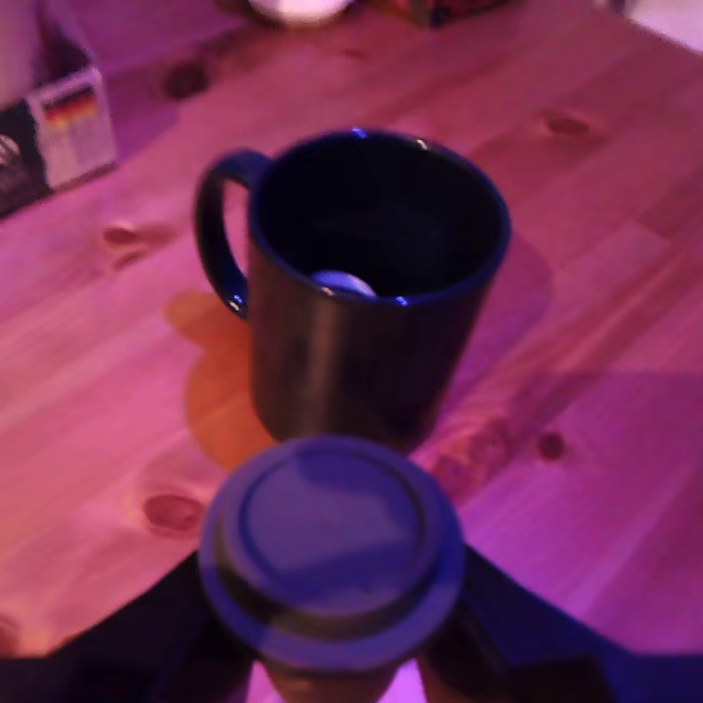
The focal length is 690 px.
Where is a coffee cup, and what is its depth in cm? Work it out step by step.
Location: (332, 554)
Endpoints: (251, 461), (414, 655)
Size in the image = sqrt((414 - 251)**2 + (655 - 461)**2) = 253 px
Real size ~ 3.3 cm
Distance from the camera = focal length * real size / size in the image = 690 * 3.3 / 253 = 9.0 cm
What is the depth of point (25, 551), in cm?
24.0
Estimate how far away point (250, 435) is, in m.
0.27
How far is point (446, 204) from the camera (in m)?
0.24
